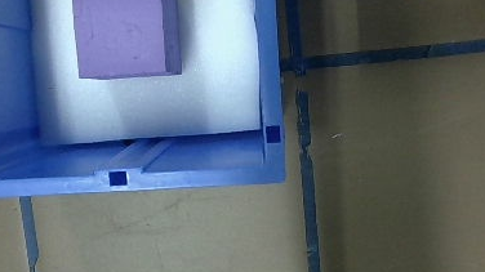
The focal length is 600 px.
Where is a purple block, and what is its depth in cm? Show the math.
Location: (125, 23)
Edge pixels: (74, 34), (177, 27)
Apparent size = √((177 - 74)² + (34 - 27)²) = 103 px
Actual size ≈ 7.2 cm
Distance from the camera = focal length · actual size / apparent size = 600 · 7.2 / 103 = 41.9 cm
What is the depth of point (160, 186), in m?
0.36
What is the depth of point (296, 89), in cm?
48.6
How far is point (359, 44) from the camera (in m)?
0.48
